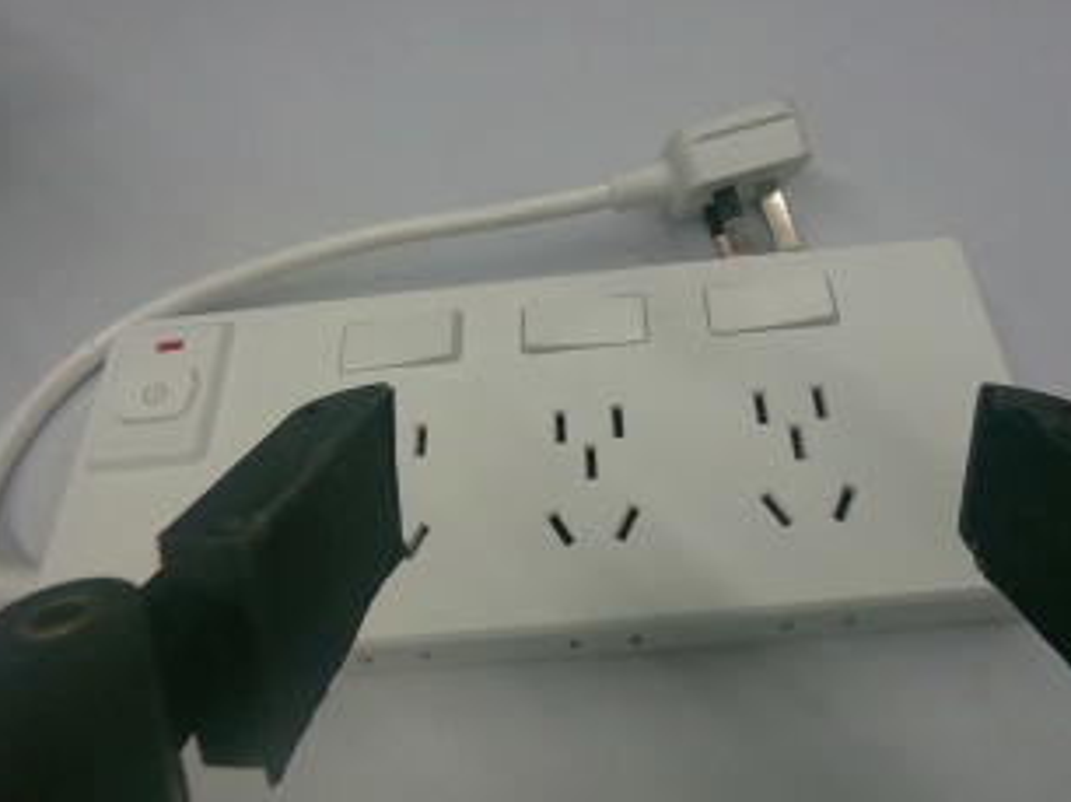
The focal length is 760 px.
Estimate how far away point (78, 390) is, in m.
0.214
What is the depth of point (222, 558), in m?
0.065
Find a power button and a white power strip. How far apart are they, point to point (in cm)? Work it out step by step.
Power button: at (155, 390), depth ≈ 17.9 cm
White power strip: at (680, 425), depth ≈ 16.4 cm
Gap across the image ≈ 12.3 cm
Depth gap = 17.9 - 16.4 = 1.5 cm
Straight-line distance = sqrt(gap across the image^2 + depth gap^2) = sqrt(12.3^2 + 1.5^2) = 12.4 cm
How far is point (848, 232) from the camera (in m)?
0.217
